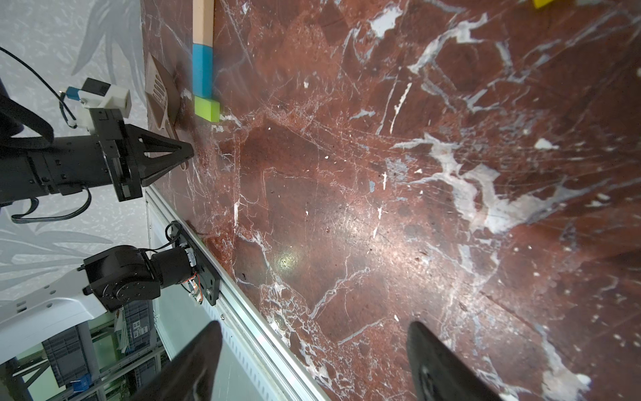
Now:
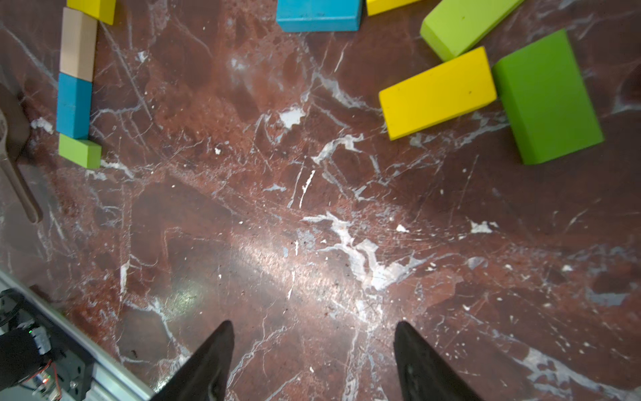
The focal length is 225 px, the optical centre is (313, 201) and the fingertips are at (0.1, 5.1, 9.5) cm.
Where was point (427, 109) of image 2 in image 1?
out of view
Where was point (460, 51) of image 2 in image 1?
out of view
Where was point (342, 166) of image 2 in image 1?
[450, 68]
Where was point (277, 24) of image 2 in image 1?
out of view
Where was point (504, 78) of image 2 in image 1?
out of view
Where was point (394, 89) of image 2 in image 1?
out of view
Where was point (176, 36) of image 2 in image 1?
out of view
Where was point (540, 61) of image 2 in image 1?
out of view
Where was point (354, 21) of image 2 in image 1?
out of view
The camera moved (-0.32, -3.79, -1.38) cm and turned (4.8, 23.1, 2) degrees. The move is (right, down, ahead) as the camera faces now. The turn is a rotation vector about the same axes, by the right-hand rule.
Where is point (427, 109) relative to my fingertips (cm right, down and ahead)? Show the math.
Same point in image 1: out of view, so can't triangulate
Estimated depth ≈ 14.2 cm
Right of the camera ≈ 7.2 cm
Down from the camera ≈ -5.4 cm
From the fingertips = (right, down, depth) - fingertips = (7.2, -5.4, 14.2) - (0.1, 5.1, 9.5) = (7.1, -10.5, 4.7) cm
Between the fingers? no
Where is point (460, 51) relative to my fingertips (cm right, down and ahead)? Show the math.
Same point in image 1: out of view, so can't triangulate
Estimated depth ≈ 13.4 cm
Right of the camera ≈ 8.8 cm
Down from the camera ≈ -8.3 cm
From the fingertips = (right, down, depth) - fingertips = (8.8, -8.3, 13.4) - (0.1, 5.1, 9.5) = (8.7, -13.4, 3.9) cm
Between the fingers? no
